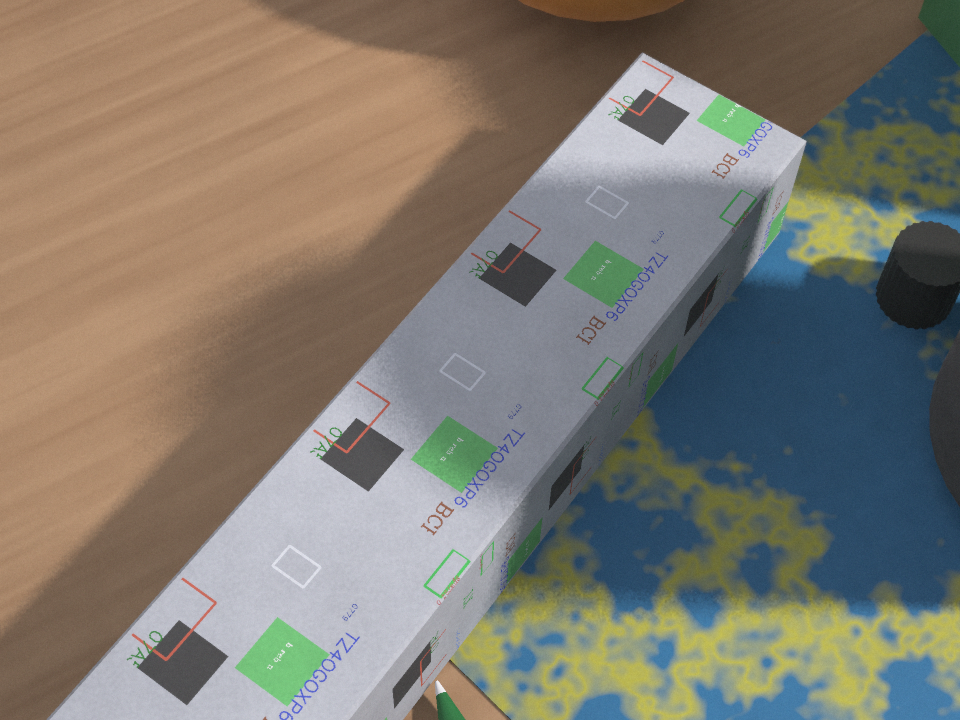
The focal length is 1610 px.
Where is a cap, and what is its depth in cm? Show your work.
Pixel: (921, 275)
Edges: (903, 325), (944, 225)
Apparent size = √((944 - 903)² + (325 - 225)²) = 108 px
Actual size ≈ 2.4 cm
Distance = focal length · actual size / apparent size = 1610 · 2.4 / 108 = 35.8 cm
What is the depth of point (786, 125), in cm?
39.8
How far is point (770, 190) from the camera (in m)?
0.345
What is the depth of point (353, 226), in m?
0.380
